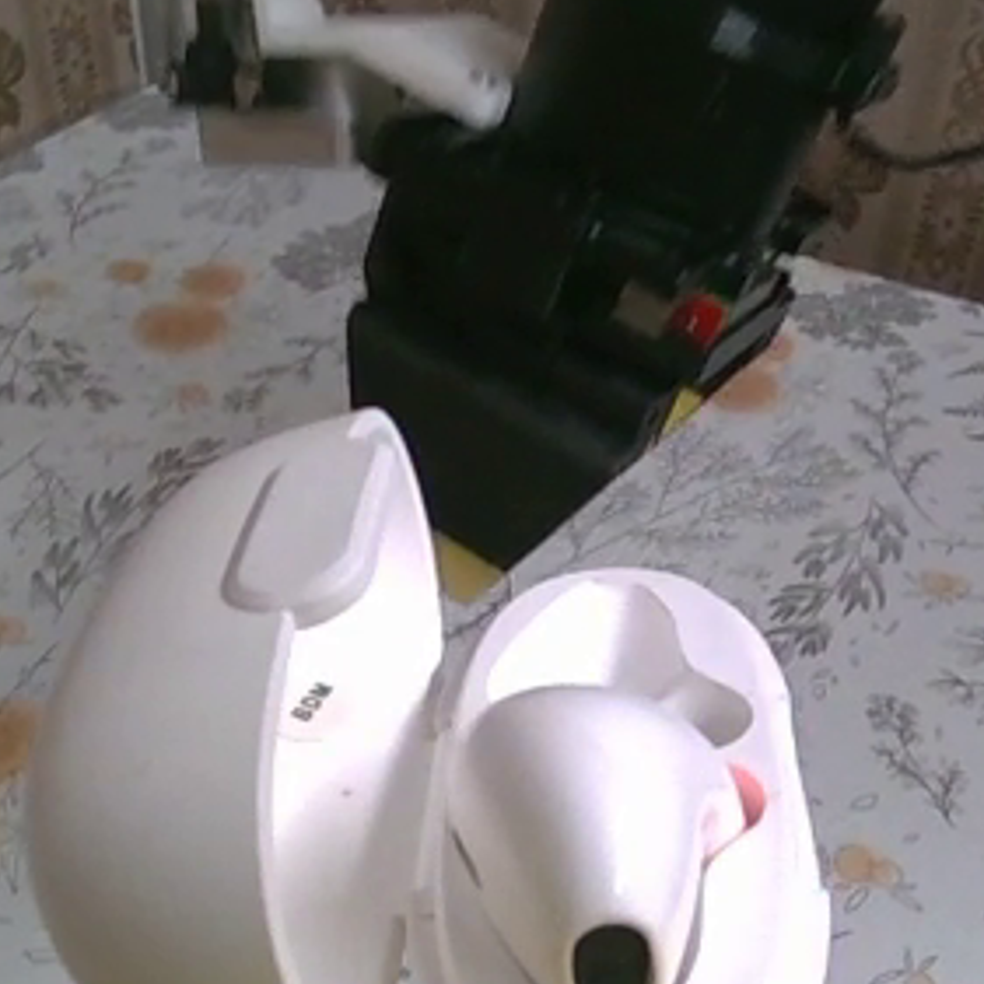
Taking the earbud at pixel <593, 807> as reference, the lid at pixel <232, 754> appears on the left side in the photo.
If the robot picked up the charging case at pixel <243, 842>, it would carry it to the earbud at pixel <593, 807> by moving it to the right in the frame.
